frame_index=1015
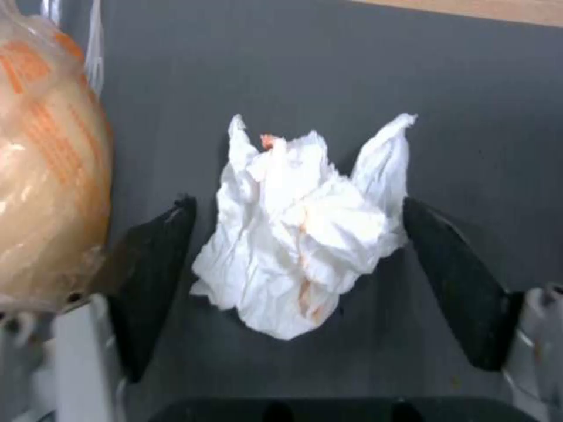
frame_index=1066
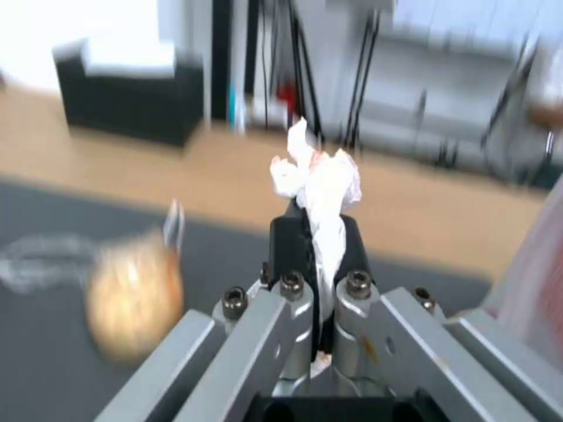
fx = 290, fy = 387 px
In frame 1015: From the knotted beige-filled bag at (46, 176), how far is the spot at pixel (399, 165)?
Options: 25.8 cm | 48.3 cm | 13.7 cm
13.7 cm
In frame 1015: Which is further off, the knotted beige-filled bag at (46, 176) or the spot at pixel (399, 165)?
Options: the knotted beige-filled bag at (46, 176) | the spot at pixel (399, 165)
the spot at pixel (399, 165)
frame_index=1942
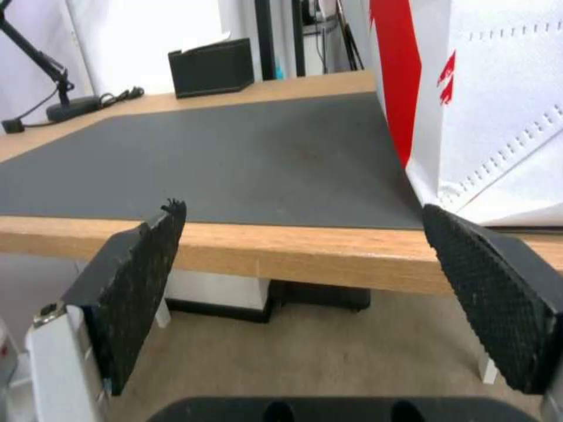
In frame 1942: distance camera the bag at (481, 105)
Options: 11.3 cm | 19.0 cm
19.0 cm
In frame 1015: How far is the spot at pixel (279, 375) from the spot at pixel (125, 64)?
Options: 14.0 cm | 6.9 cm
14.0 cm
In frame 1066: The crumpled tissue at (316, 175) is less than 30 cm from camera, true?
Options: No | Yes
Yes
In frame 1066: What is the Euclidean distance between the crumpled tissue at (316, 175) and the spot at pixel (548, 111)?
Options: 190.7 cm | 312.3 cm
190.7 cm
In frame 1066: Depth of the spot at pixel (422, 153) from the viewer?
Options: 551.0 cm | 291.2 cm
291.2 cm
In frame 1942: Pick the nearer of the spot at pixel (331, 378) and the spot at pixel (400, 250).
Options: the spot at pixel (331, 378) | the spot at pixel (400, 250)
the spot at pixel (400, 250)
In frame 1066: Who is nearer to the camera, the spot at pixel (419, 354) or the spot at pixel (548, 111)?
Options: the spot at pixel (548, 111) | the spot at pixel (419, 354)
the spot at pixel (419, 354)
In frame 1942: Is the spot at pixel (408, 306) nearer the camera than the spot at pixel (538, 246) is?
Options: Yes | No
No
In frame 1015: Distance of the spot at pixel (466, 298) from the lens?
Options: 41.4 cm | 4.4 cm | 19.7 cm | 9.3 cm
9.3 cm
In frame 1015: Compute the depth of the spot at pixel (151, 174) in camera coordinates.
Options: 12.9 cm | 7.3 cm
12.9 cm
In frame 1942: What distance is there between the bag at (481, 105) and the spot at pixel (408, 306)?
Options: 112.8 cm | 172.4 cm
112.8 cm
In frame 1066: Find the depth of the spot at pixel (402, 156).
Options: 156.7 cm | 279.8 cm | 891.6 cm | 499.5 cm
279.8 cm
